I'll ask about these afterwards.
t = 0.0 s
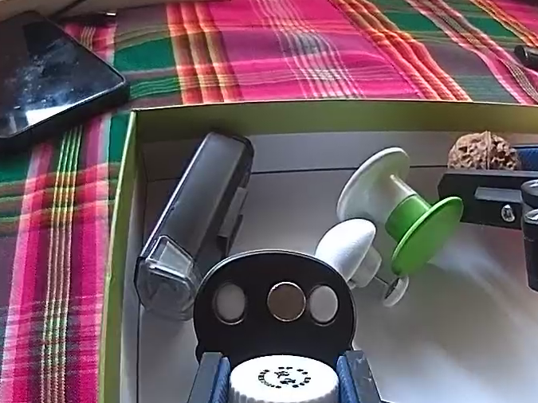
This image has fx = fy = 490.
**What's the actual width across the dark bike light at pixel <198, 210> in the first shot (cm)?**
2.3 centimetres

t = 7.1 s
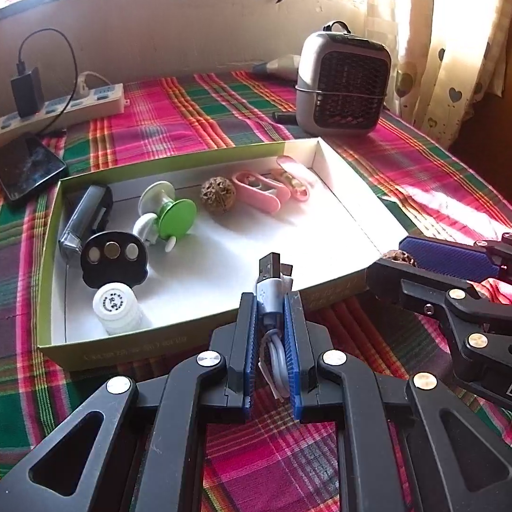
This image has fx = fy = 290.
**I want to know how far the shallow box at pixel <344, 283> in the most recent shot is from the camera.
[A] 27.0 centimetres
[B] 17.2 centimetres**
B

